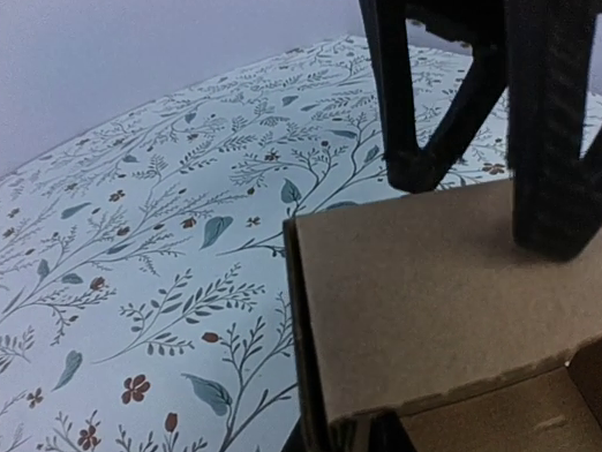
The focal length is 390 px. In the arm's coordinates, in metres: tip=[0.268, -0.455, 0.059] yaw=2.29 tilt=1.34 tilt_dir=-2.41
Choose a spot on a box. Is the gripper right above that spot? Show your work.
Box: pixel (471, 351)
Where the gripper would land: (349, 424)
Error right in the image ≈ 0.021 m
Error up in the image ≈ -0.010 m (measured parallel to the ground, though from here the point appears above the landing spot)
Image right, in the arm's axes = (cos(yaw), sin(yaw)) = (cos(2.29), sin(2.29)) = (-0.659, 0.752)
Image up, in the arm's axes = (-sin(yaw), cos(yaw)) = (-0.752, -0.659)
Move = error right × image right + error up × image up = 0.021 × (-0.659, 0.752) + (-0.010) × (-0.752, -0.659) = (-0.006, 0.022) m
Goal = tip + move = (0.268, -0.455) + (-0.006, 0.022) = (0.262, -0.433) m
Length of the move = √((-0.006)² + 0.022²) = 0.023 m
Lined up (within 0.02 m)? 0.023 ≥ 0.02, so no
